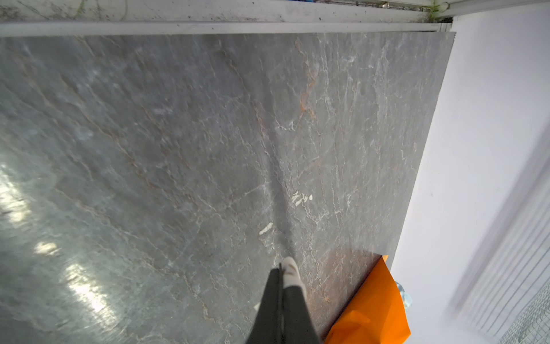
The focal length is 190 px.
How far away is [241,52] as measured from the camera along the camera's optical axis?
13.7 cm

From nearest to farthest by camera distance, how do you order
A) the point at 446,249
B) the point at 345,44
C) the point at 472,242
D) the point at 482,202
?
the point at 345,44 → the point at 482,202 → the point at 472,242 → the point at 446,249

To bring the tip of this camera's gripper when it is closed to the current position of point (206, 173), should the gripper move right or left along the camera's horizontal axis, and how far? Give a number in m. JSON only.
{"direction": "left", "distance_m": 0.054}

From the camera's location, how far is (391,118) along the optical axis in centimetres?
31.8

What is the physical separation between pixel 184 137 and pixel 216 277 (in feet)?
0.428

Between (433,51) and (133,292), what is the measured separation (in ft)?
1.659

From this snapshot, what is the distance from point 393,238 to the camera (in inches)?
22.30

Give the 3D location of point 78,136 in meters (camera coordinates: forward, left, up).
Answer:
(0.100, 0.103, 0.016)

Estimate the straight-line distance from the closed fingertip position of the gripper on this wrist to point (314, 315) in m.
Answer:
0.355

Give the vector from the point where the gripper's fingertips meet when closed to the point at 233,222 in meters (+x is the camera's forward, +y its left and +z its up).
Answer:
(0.086, 0.041, 0.005)

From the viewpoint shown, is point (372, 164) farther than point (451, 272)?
No

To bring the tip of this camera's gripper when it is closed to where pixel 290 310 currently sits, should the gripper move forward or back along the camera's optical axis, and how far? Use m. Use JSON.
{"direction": "back", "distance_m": 0.027}

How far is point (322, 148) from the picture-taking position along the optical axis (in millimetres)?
229

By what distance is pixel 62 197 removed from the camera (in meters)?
0.103

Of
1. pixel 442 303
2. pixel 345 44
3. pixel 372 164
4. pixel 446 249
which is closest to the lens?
pixel 345 44

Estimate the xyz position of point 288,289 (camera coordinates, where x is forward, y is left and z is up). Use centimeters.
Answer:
(7.6, -0.4, -4.4)

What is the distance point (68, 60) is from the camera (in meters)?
0.090

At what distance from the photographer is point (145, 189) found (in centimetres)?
12.6

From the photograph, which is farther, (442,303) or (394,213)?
(442,303)

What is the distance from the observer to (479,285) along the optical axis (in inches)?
20.60

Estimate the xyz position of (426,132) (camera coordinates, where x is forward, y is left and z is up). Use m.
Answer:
(0.450, -0.343, 0.079)

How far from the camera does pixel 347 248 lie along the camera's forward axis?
0.374m

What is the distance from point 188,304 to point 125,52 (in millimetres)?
188

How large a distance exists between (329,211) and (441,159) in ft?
1.303

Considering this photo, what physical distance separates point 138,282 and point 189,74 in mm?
143

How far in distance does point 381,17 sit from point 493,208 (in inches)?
18.96

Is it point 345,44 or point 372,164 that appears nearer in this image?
point 345,44
